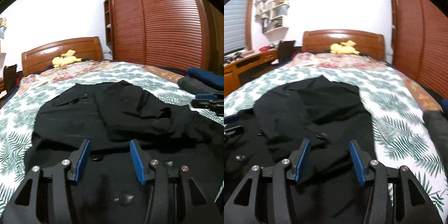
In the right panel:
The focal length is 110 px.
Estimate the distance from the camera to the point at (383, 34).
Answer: around 1.4 m
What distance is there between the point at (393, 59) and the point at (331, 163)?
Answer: around 1.7 m
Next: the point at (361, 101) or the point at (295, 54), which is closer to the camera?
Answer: the point at (361, 101)
